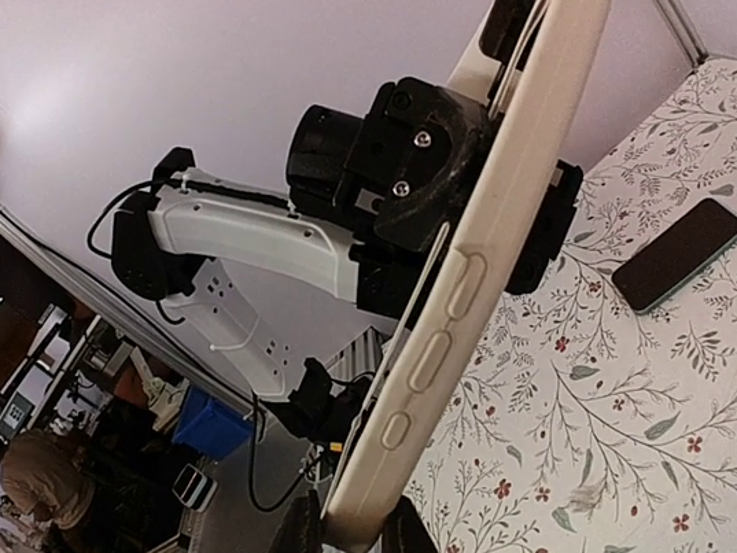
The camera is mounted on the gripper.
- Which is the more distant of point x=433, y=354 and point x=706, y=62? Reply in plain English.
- Point x=706, y=62 is the farther one.
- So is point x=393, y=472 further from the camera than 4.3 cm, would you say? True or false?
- True
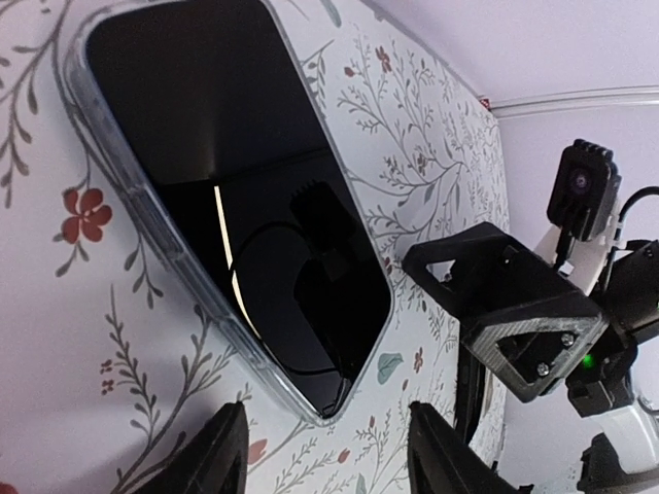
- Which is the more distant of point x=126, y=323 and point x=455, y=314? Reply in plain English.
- Point x=455, y=314 is the farther one.
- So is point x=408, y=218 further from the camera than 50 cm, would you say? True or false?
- False
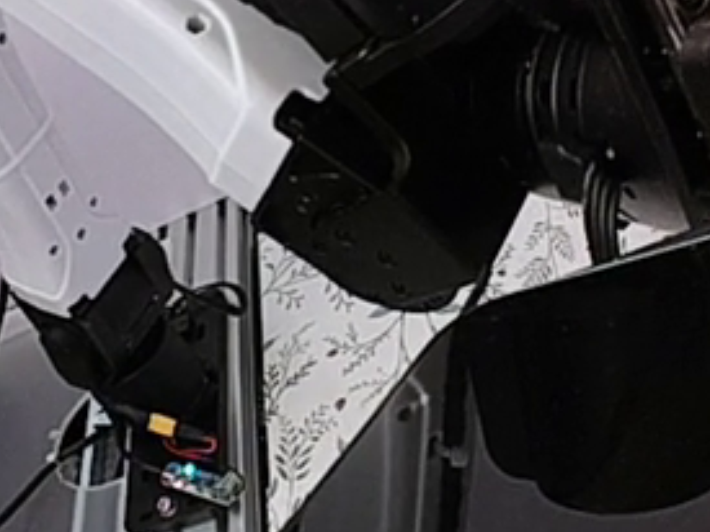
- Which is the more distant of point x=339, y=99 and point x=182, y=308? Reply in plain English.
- Point x=182, y=308 is the farther one.
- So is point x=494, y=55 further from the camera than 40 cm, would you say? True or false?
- False
